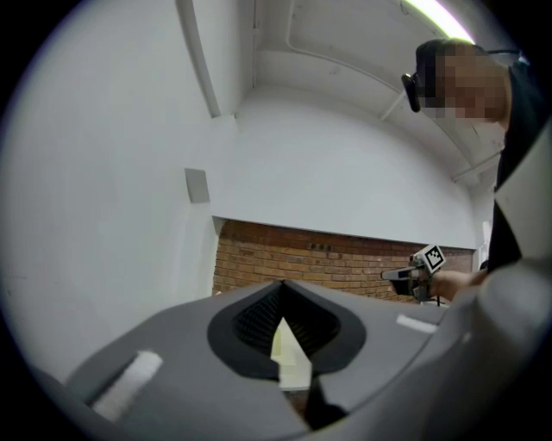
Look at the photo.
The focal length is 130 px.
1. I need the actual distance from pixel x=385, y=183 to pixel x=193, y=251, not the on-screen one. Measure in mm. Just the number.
1667
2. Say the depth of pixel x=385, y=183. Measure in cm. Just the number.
100.5
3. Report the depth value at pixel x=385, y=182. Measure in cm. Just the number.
100.7
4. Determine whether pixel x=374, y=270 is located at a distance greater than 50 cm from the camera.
yes
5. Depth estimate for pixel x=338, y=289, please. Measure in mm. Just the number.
911
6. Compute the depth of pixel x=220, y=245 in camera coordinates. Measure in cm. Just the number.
93.5
